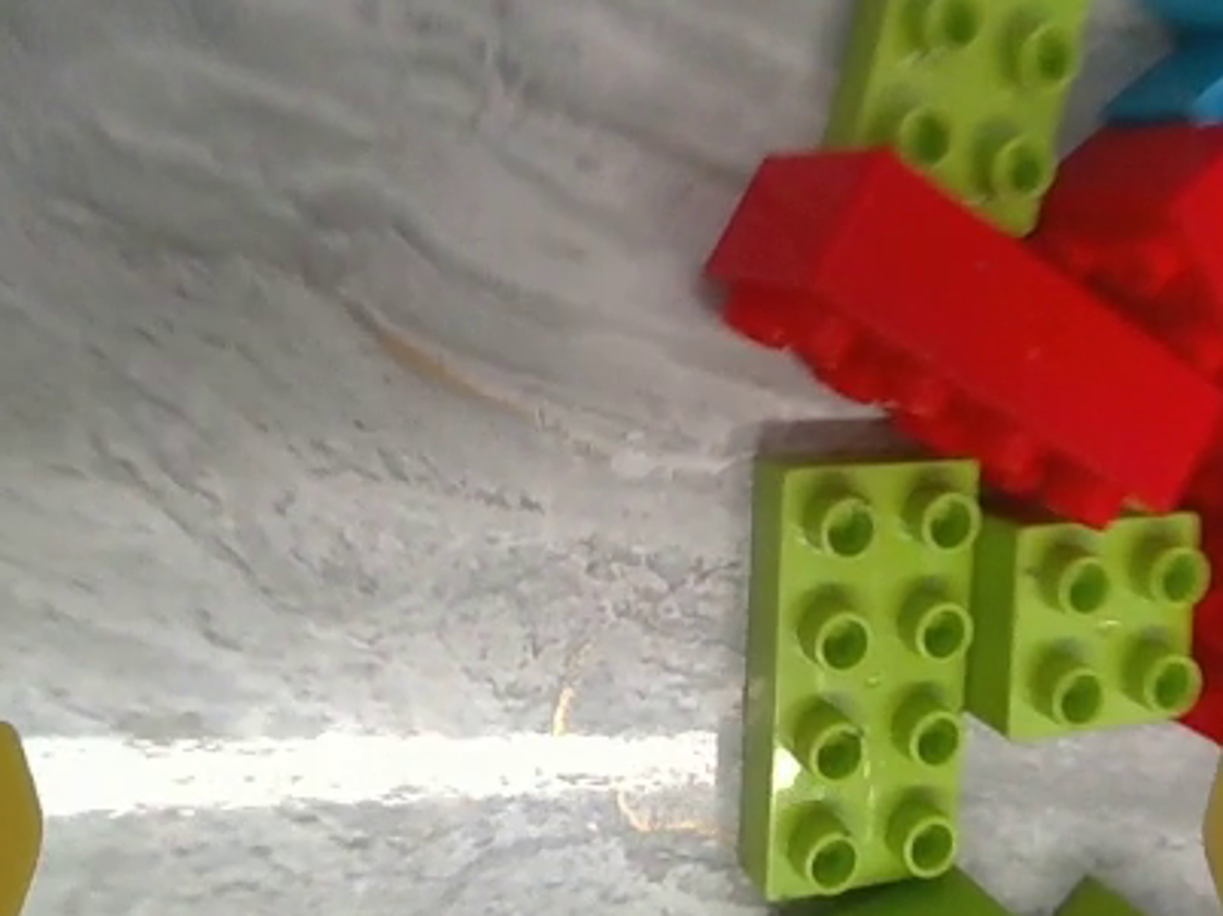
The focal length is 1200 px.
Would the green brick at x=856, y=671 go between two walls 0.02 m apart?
no
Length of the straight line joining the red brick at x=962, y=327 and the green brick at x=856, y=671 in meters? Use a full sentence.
Measured point to point, the red brick at x=962, y=327 and the green brick at x=856, y=671 are 0.052 m apart.
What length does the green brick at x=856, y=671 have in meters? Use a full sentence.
At its longest, the green brick at x=856, y=671 measures roughly 0.061 m.
